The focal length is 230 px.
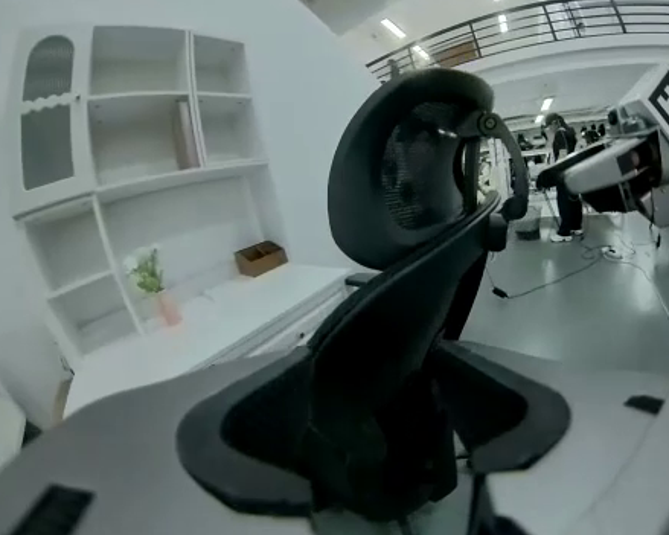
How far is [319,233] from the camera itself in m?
1.36

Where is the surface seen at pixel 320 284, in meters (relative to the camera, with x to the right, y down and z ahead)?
(-0.051, 0.062, 0.861)

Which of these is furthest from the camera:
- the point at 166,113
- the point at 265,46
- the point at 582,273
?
the point at 582,273

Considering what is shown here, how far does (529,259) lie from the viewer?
196.4 centimetres

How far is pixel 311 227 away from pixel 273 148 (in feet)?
1.57

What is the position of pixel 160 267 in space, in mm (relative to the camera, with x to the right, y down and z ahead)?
(-689, 22, 834)

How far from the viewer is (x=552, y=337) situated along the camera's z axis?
107.0cm

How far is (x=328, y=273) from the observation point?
0.95 metres

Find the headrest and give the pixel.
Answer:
[413, 176]

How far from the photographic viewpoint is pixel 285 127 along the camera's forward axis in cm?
111.6

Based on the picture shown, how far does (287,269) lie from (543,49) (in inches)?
189.14

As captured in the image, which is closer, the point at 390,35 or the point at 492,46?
the point at 492,46

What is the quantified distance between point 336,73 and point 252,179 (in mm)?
1206

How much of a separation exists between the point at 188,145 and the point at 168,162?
0.12m

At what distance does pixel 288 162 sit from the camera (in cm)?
115.1

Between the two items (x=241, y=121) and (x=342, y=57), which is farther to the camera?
(x=342, y=57)

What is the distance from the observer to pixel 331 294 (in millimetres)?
872

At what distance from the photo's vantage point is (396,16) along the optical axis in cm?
368.7
